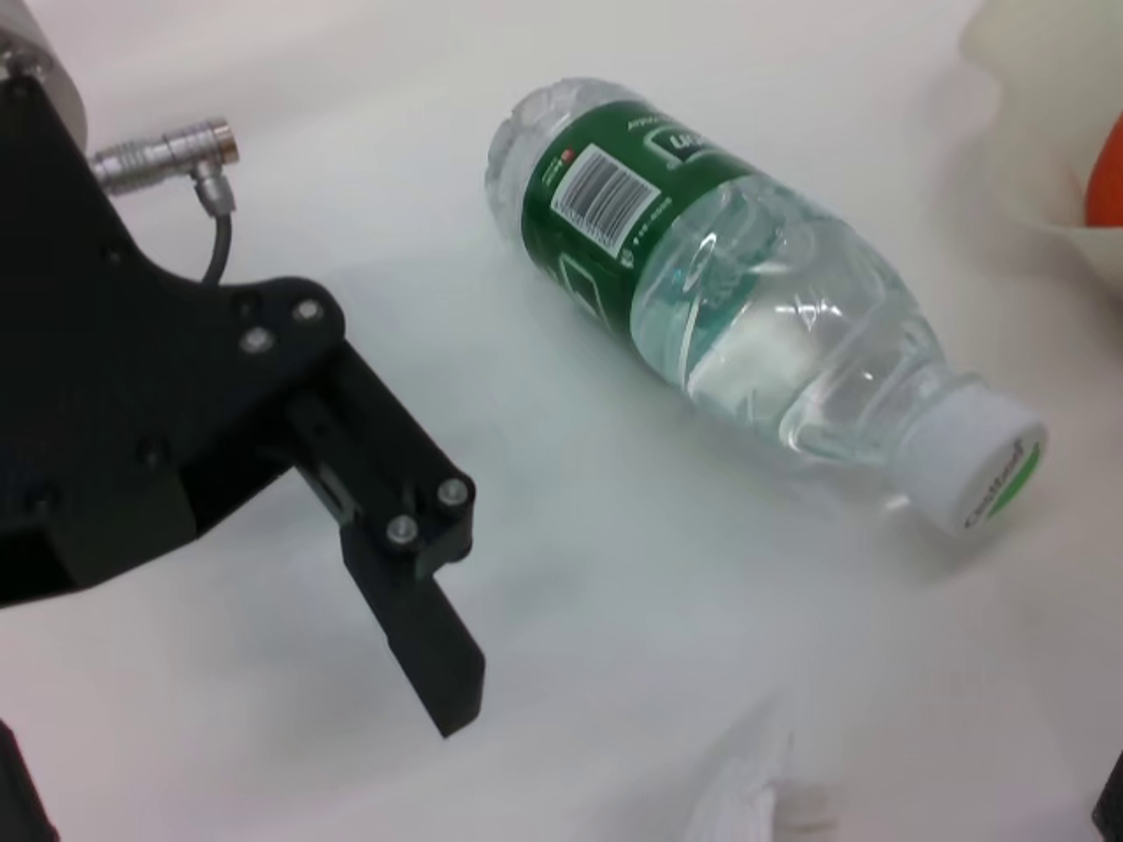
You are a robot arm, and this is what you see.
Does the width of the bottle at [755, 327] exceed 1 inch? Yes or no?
yes
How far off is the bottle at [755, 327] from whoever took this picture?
0.255 metres
